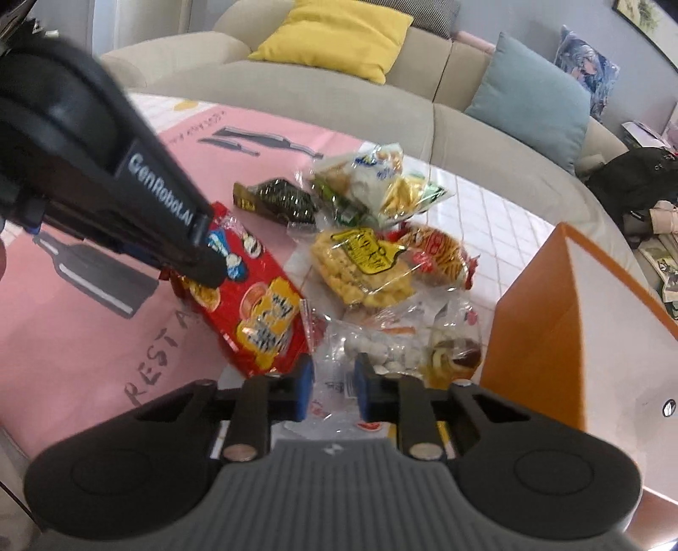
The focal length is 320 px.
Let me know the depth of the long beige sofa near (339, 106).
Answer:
around 594 mm
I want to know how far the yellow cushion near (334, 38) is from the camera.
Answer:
around 765 mm
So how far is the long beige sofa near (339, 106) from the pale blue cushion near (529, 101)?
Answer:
around 709 mm
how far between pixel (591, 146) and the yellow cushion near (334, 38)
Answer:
around 964 mm
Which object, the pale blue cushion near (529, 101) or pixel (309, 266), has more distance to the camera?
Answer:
the pale blue cushion near (529, 101)
